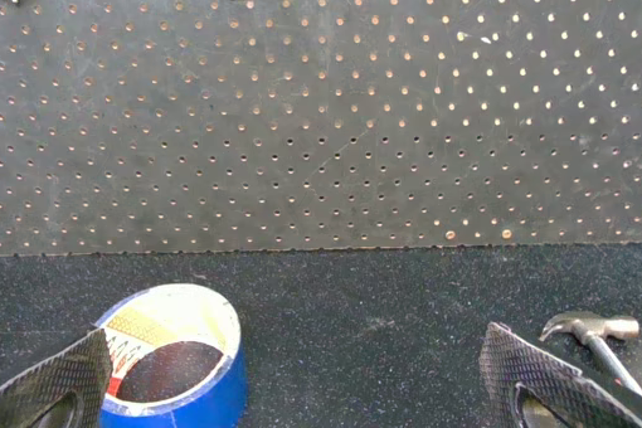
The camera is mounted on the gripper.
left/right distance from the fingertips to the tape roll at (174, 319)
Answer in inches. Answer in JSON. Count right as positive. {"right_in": -3.4}
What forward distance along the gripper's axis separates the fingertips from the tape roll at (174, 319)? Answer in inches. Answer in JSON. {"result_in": 5.5}
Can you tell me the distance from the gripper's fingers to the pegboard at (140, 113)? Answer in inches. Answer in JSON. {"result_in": 11.2}
